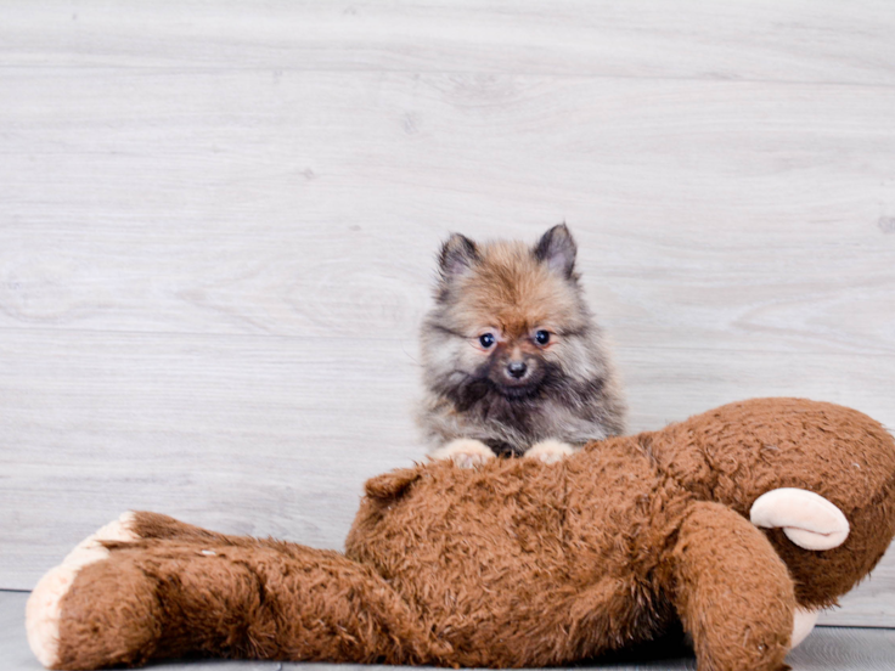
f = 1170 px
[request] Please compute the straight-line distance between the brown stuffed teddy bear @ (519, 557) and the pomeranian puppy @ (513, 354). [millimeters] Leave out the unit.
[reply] 150
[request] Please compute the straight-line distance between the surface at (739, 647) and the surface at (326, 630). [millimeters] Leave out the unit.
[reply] 247
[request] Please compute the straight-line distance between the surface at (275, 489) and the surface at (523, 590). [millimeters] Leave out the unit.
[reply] 345
